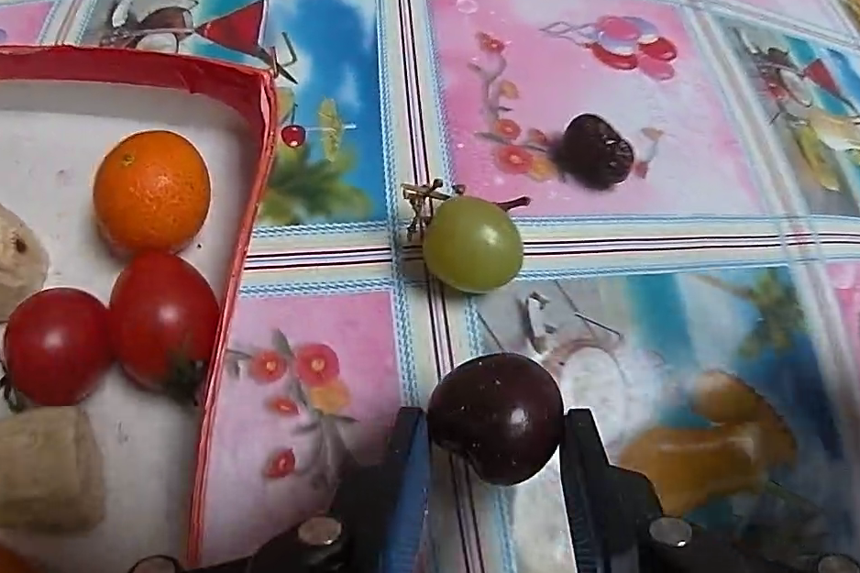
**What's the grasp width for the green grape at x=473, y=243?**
27 mm

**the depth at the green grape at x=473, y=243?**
148 mm

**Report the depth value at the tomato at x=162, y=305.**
114 mm

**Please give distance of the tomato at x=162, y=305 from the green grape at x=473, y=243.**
80 mm

